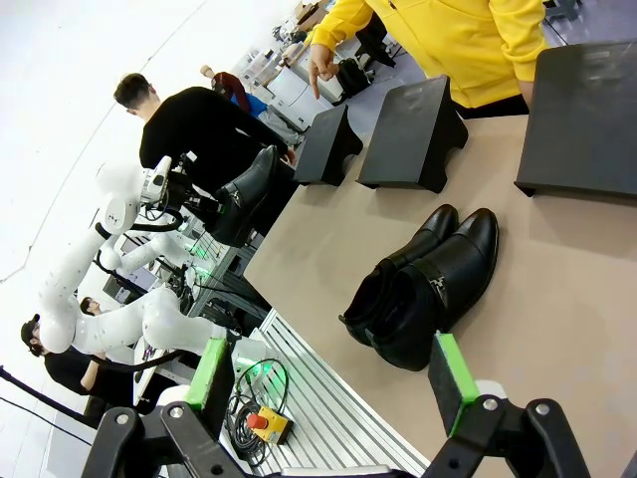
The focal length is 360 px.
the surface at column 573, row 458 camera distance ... 7 cm
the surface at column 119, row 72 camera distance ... 358 cm
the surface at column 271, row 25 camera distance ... 425 cm
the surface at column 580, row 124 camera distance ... 37 cm
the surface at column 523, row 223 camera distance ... 48 cm
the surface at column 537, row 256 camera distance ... 44 cm
